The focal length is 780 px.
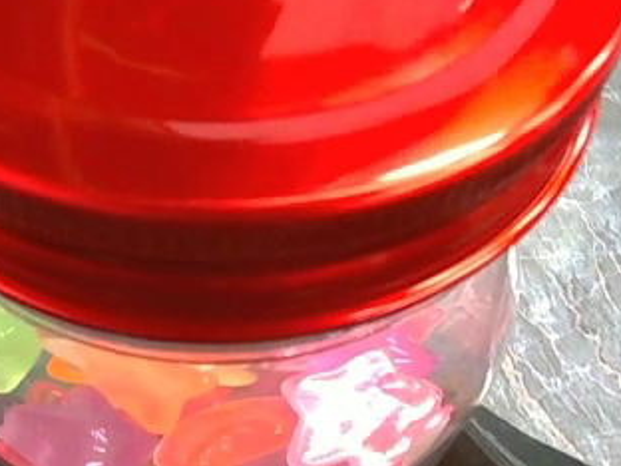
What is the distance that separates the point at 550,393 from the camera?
7.41 inches

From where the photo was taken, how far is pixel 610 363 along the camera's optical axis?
19.5cm

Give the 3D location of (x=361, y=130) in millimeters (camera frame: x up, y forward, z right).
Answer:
(6, 46, 3)

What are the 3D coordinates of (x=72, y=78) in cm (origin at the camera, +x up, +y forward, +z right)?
(1.0, 4.8, -1.5)

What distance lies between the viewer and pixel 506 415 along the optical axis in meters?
0.183

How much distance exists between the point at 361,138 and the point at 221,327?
1.5cm

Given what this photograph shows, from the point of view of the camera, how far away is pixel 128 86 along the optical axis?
48mm

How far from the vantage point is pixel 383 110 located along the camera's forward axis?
0.048 meters

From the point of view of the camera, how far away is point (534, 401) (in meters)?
0.186

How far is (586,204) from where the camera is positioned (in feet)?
0.737

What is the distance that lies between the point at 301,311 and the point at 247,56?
0.054 ft

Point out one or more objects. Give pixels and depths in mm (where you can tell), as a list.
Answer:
- candies (231, 433)
- shiny red lid (221, 34): 50 mm

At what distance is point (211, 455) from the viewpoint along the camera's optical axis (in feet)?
0.228
